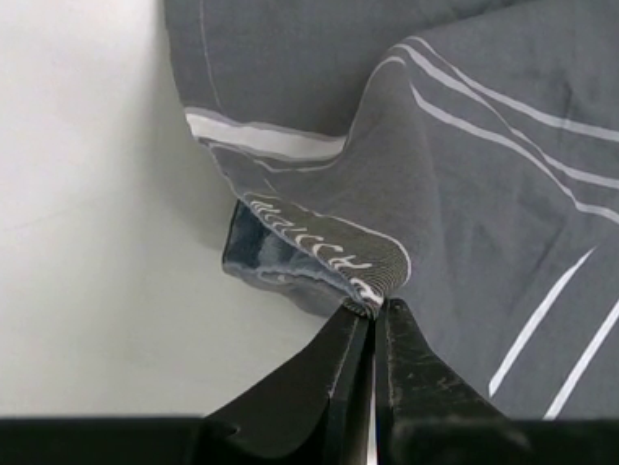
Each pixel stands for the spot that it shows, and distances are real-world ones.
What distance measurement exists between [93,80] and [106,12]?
4.1cm

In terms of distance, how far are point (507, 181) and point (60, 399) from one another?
10.42 inches

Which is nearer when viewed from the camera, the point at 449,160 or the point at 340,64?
the point at 449,160

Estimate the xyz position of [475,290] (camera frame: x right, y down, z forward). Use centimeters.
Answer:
(9.5, 3.3, 35.6)

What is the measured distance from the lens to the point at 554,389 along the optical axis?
36.9 centimetres

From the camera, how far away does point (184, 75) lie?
364 millimetres

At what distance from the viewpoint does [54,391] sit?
314 millimetres

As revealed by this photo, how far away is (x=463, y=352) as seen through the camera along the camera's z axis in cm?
35.1

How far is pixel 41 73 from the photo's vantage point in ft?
1.140

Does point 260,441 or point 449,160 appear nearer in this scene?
point 260,441

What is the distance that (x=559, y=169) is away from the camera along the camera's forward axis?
39.6 centimetres

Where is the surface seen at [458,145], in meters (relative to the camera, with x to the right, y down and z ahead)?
(0.086, -0.050, 0.357)

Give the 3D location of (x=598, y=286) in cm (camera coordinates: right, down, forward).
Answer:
(18.7, 3.5, 39.0)

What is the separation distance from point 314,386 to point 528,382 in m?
0.312

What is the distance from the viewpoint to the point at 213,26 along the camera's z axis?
1.229ft

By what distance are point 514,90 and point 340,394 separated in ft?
1.161

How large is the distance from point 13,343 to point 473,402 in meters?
0.283

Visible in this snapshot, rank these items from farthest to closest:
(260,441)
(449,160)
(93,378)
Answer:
(449,160) > (93,378) > (260,441)

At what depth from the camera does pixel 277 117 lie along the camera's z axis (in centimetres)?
36.9

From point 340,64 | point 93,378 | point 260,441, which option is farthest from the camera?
point 340,64

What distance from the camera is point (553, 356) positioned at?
37.3 centimetres

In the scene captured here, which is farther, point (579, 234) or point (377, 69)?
point (579, 234)

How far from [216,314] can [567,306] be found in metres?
0.214
